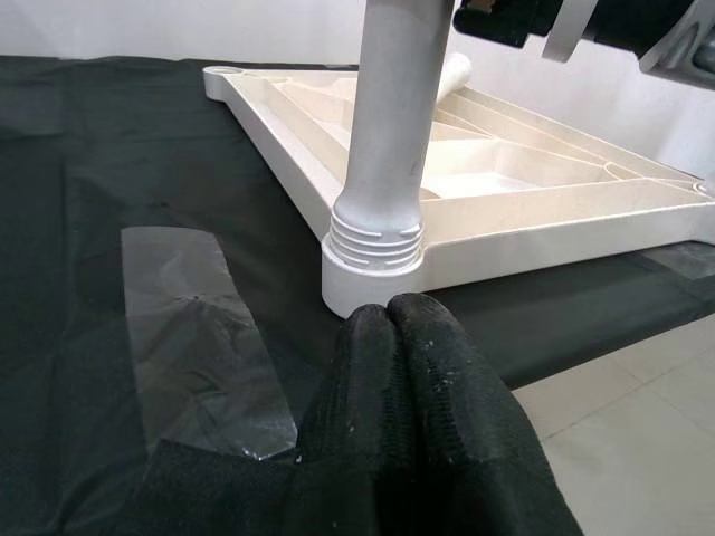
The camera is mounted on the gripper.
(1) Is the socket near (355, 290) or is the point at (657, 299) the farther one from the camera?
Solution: The point at (657, 299)
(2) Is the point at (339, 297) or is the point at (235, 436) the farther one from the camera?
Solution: The point at (339, 297)
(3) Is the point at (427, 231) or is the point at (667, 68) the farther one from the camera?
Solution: The point at (427, 231)
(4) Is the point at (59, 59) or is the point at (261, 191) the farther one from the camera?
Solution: The point at (59, 59)
